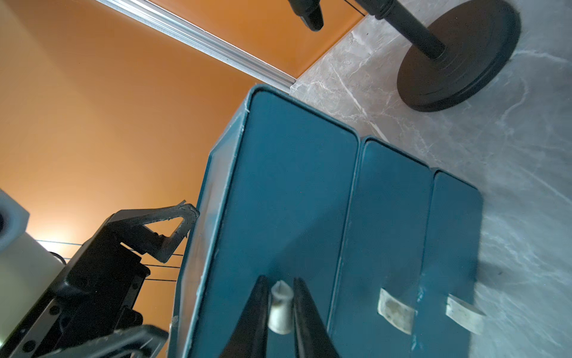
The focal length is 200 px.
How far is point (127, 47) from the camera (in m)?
0.564
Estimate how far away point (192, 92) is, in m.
0.632
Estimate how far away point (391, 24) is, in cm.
21.1
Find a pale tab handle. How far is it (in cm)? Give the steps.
Location: (463, 312)
Edges: (459, 324), (470, 304)
Span in pixels = sqrt((470 - 459)**2 + (324 - 304)**2) = 23 px
Physical span ~ 1.6 cm
Depth = focal length * physical span / span in pixels = 200 * 1.6 / 23 = 13.9 cm
